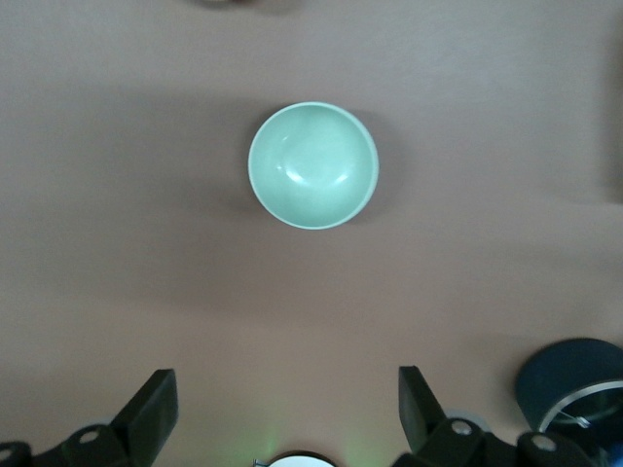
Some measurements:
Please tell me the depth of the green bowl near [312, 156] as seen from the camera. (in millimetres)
The depth is 425 millimetres.

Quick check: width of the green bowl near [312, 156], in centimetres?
The green bowl near [312, 156]: about 13.8 centimetres.

